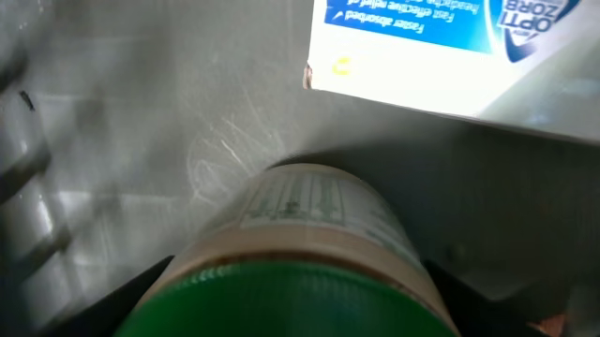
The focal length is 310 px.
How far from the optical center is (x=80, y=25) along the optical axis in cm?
10.2

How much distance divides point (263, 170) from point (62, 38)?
0.083 meters

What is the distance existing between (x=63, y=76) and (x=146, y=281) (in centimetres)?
8.3

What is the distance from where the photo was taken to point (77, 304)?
0.449ft

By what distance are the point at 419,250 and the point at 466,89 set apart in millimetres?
58

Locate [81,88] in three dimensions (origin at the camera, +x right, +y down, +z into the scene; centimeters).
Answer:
(-8.0, -2.9, 10.9)

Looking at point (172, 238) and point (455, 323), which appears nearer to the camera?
point (455, 323)

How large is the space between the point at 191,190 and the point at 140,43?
0.054 m

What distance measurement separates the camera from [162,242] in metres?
0.122

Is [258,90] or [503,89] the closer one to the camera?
[503,89]

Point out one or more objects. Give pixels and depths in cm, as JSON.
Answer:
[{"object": "round green-lidded jar", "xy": [300, 211], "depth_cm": 7.0}]

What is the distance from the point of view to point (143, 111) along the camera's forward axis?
0.108 m

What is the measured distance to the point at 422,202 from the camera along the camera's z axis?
103 millimetres

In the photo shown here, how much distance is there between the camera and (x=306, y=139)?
0.103 meters

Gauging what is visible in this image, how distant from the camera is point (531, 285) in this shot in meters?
0.106

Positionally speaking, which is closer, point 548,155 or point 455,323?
point 455,323

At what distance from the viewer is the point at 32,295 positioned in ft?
0.440

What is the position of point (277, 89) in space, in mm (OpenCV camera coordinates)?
(-8, -26, 100)
